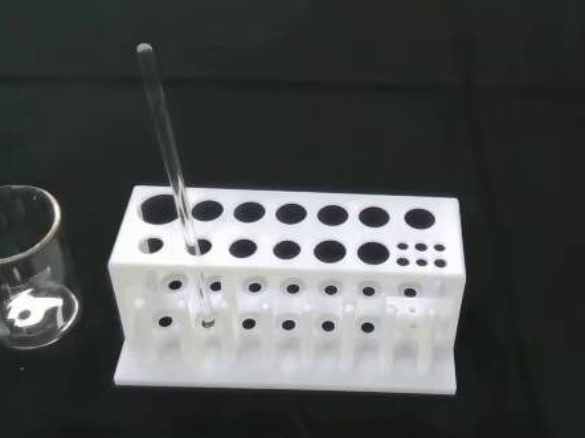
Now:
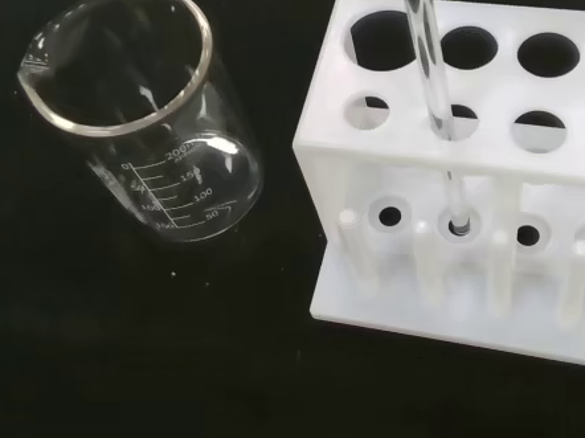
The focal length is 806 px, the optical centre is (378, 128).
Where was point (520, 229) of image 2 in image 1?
[245, 321]
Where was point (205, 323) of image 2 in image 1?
[43, 394]
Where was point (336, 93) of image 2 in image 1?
[133, 236]
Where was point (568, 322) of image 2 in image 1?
[269, 365]
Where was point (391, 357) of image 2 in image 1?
[165, 400]
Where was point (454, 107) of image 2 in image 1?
[199, 241]
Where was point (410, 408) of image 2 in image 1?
[177, 425]
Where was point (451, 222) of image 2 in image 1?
[203, 321]
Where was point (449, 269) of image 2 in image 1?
[201, 346]
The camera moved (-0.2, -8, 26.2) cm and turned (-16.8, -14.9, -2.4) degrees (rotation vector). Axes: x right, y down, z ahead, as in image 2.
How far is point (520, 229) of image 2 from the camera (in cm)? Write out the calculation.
Same point in image 1: (245, 321)
Lens distortion: small
Without the rotation = (245, 321) rotated by (16.8, 14.9, 2.4) degrees = (455, 78)
Shift in y = 78 - 229 = -151 px
Pixels from centre = 78 - 128 = -50 px
Depth = (focal length * move down - pixels from centre * move ahead) / shift = (806 * (-8) - (-50) * 26.2) / (-151) = (-6448 - (-1310)) / (-151) = -5138 / (-151) = 34.0 cm
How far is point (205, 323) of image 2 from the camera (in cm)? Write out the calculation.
Same point in image 1: (43, 394)
Lens distortion: small
Without the rotation = (43, 394) rotated by (16.8, 14.9, 2.4) degrees = (275, 130)
Shift in y = 130 - 323 = -193 px
Pixels from centre = 130 - 128 = 2 px
Depth = (focal length * move down - pixels from centre * move ahead) / shift = (806 * (-8) - 2 * 26.2) / (-193) = (-6448 - 52.4) / (-193) = -6500.4 / (-193) = 33.7 cm
